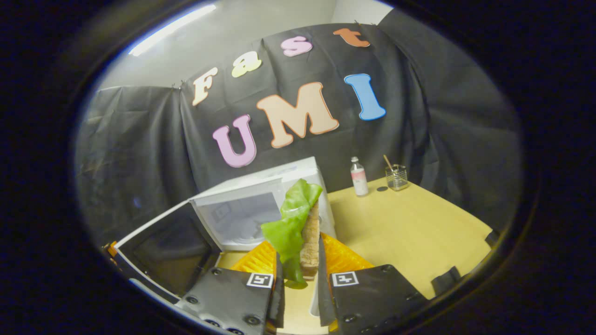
> Depth reading at the wooden table at <409, 232>, in centimetres?
28 cm.
> What's the range from the camera to the small bottle at <359, 177>, in centimetres?
59 cm.
> What's the distance to the stick at <389, 163> from the camera position, in centimetres?
59 cm.
> Is the spot at <405, 247> in front of the spot at <360, 105>, as seen from the camera? Return a boolean.
True
> what depth is the spot at <242, 227> at
(in centimetres)
47 cm.
> How far do you reckon the wooden table at <409, 232> is from the small bottle at <359, 177>, in centimetres?
35 cm.
> Distance from camera to the spot at <329, 171>: does it exceed 30 cm? Return a boolean.
True
> Estimate the distance between the camera and the spot at <246, 83>. (in centimetres)
69 cm.
